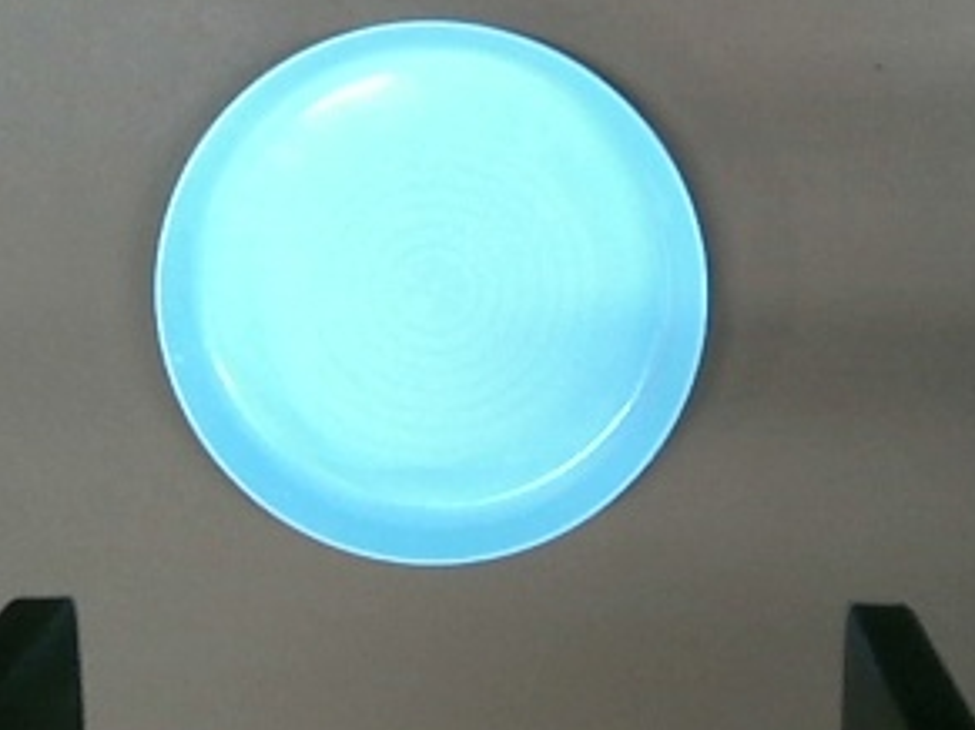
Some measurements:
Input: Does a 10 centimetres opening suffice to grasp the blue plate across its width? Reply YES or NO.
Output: NO
